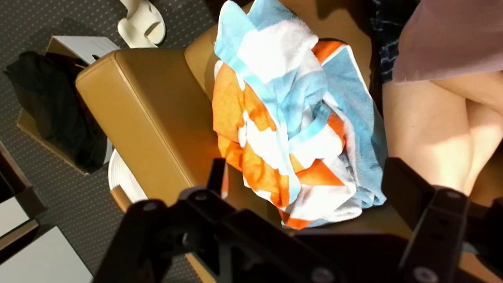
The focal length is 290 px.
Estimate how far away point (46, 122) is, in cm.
101.7
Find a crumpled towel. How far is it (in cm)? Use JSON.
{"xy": [279, 98], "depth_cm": 55.4}
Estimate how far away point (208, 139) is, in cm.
64.2
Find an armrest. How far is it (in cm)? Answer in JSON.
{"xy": [129, 122], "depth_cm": 49.5}
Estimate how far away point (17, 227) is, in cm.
138.4
